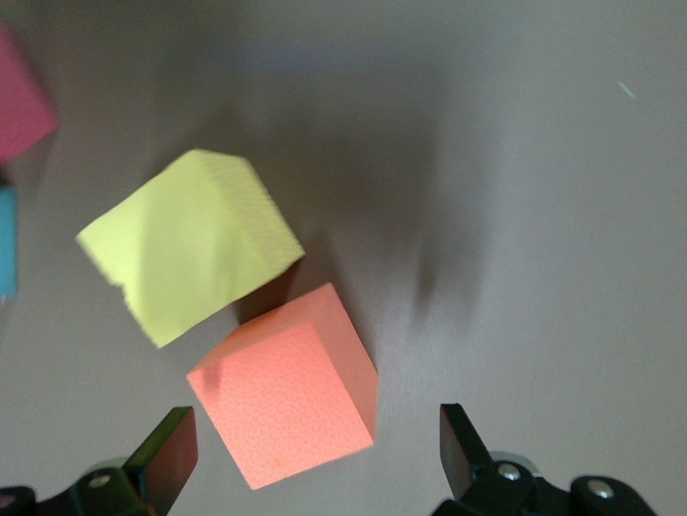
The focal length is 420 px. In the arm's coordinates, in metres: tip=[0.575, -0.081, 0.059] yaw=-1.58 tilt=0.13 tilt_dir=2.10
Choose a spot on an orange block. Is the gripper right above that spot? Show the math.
Orange block: pixel (284, 389)
Going straight down, the gripper lands at: (321, 401)
Error right in the image ≈ -0.015 m
Error up in the image ≈ 0.005 m
Image right, in the arm's axes = (cos(yaw), sin(yaw)) = (cos(-1.58), sin(-1.58)) = (-0.009, -1.000)
Image up, in the arm's axes = (-sin(yaw), cos(yaw)) = (1.000, -0.009)
Move = error right * image right + error up * image up = -0.015 * (-0.009, -1.000) + 0.005 * (1.000, -0.009) = (0.005, 0.015) m
New position = tip + move = (0.575, -0.081) + (0.005, 0.015) = (0.580, -0.066) m
Distance to move = sqrt(0.005^2 + 0.015^2) = 0.016 m
Lined up (within 0.02 m)? 0.016 < 0.02, so yes
